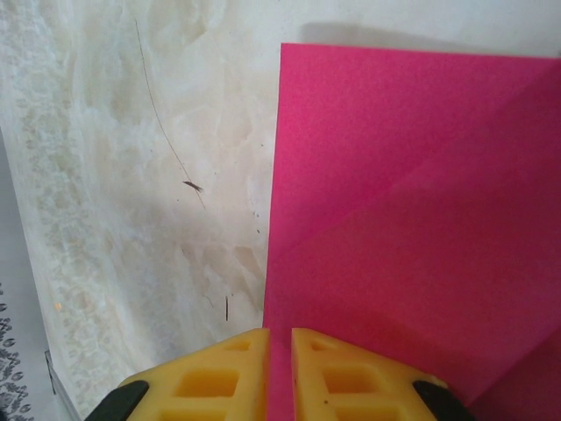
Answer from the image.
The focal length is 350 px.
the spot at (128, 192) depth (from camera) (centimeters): 16.2
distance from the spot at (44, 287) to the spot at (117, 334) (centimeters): 25.9
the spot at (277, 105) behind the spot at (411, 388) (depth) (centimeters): 2.3
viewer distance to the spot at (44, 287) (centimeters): 41.0
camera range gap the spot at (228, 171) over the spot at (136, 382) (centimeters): 4.0
